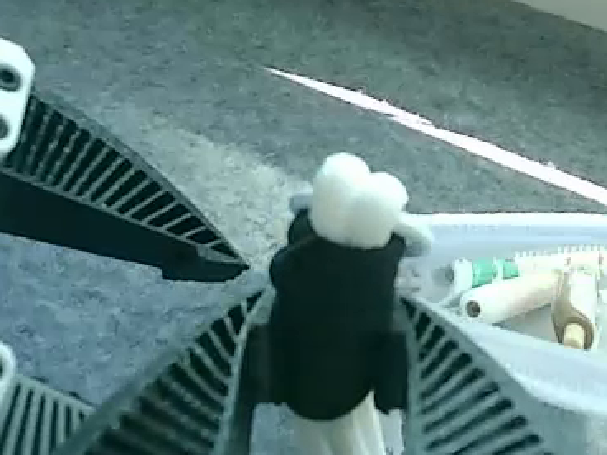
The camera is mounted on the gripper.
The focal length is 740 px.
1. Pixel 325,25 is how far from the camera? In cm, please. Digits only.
46.7
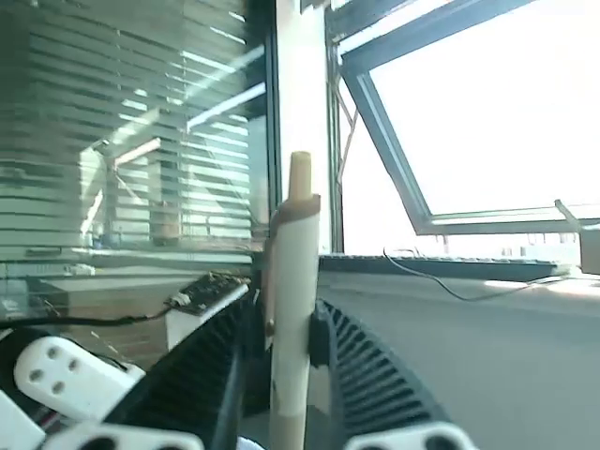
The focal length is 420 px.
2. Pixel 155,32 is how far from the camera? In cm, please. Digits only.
75.7
